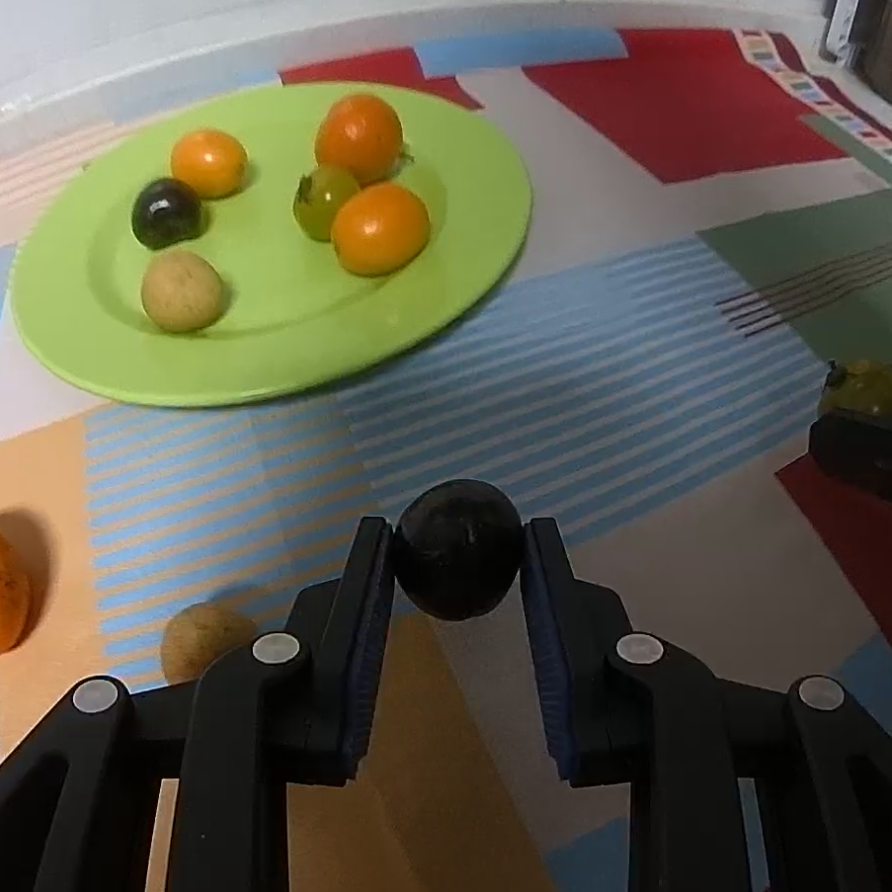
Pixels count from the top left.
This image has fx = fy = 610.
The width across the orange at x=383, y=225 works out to 35 mm.
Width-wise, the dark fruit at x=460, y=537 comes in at 25 mm.
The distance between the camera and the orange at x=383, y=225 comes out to 198 mm.
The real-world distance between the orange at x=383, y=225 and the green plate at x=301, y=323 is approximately 43 mm.
